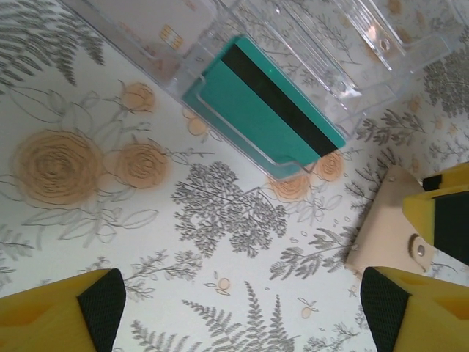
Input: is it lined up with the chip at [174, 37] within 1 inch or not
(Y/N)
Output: N
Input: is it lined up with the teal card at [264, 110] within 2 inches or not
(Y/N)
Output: Y
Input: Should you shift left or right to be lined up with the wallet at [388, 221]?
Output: right
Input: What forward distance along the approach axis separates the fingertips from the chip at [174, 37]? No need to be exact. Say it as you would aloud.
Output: four inches
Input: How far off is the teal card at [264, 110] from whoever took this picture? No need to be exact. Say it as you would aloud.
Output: seven inches
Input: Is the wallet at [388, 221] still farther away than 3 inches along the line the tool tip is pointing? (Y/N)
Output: Y
